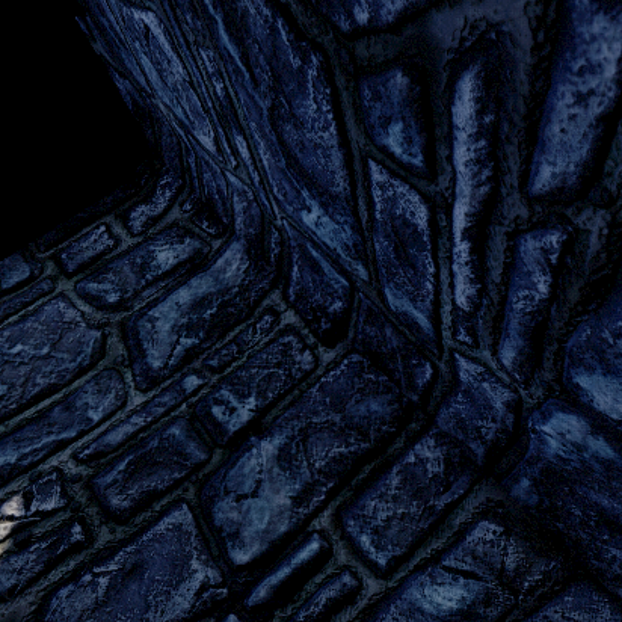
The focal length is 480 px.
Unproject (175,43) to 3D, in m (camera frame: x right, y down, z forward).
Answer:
(-0.59, -1.18, 2.45)

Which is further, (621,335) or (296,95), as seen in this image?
(296,95)

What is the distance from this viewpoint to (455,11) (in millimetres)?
969

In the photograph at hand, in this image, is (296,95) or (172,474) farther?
(172,474)

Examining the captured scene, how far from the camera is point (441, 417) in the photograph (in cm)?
221

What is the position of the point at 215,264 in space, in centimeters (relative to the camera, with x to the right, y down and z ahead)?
(-63, -28, 344)

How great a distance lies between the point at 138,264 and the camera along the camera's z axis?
3.64 m

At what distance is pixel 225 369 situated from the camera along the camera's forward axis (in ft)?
9.58

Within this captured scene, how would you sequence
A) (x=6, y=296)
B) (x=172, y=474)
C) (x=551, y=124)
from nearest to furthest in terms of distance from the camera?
(x=551, y=124), (x=172, y=474), (x=6, y=296)

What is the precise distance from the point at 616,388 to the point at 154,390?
2.50 meters

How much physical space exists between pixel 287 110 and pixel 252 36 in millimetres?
236

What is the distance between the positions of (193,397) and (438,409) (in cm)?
143

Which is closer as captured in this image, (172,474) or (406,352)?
(406,352)

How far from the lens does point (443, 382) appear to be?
213 cm

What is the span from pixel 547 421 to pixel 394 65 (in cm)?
118

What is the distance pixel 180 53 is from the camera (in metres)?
2.49

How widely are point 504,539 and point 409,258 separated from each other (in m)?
1.30

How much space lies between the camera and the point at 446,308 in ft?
5.62

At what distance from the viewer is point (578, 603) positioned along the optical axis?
1706mm

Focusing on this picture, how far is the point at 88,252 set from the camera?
3850 mm

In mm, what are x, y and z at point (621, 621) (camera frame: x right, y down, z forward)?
(1208, 1206, 1614)

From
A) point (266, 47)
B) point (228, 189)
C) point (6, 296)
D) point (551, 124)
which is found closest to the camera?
point (551, 124)

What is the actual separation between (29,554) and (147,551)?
25.9 inches
